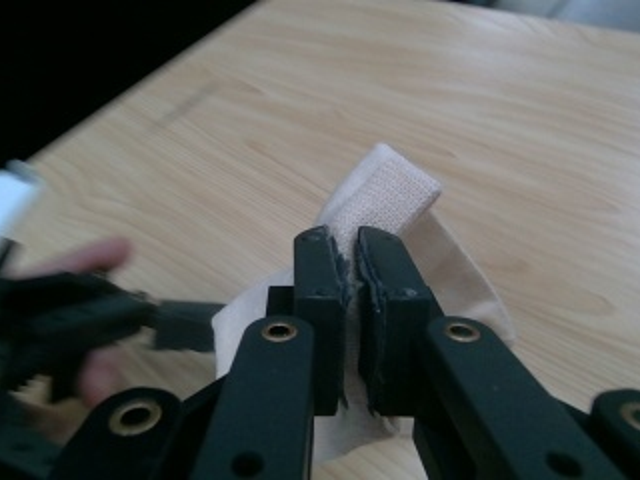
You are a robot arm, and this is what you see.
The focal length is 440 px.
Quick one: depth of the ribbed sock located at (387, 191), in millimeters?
103mm
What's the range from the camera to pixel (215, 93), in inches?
15.5in
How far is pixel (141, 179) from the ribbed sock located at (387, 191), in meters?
0.282m
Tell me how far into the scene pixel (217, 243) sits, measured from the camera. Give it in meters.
0.280m
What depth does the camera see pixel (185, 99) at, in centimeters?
39.7cm
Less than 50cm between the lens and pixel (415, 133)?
yes
